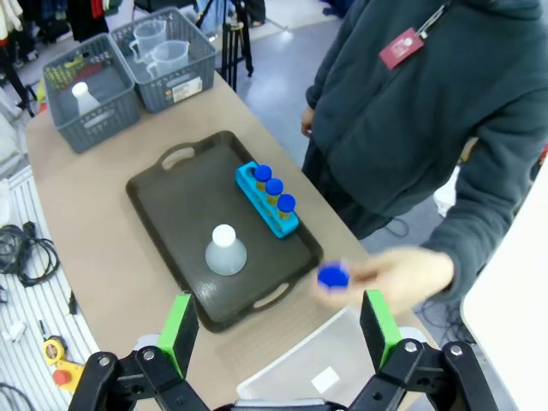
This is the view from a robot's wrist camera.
### Tell me the depth offset from point (116,123) to point (226,65).
Approximately 80.3cm.

### Tell me the depth offset from point (366,45) to point (511,355).
Approximately 9.8cm.

### Tell me the depth offset from point (246,384) to point (317,245).
Approximately 10.6cm.

